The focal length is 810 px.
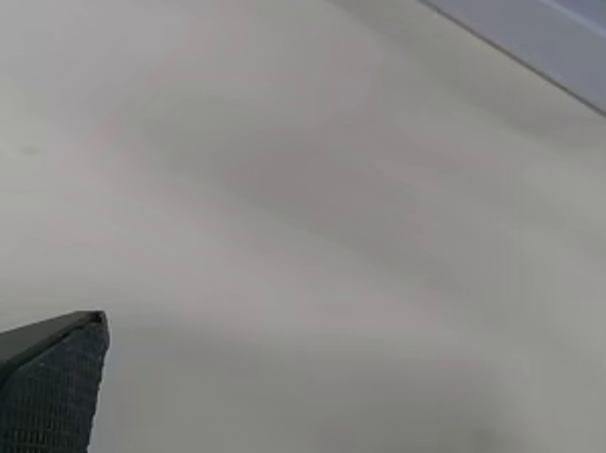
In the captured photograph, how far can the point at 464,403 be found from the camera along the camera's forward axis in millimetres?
136

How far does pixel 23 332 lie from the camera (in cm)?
9.2

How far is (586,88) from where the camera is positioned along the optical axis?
0.20 m

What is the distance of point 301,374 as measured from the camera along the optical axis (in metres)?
0.14

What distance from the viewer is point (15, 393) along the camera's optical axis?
0.07 meters

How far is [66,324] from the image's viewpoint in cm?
9.3

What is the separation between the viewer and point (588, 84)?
201 mm

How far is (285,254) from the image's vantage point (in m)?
0.16

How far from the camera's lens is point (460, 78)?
0.20m

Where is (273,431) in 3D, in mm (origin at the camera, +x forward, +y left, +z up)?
(130, 5, -34)
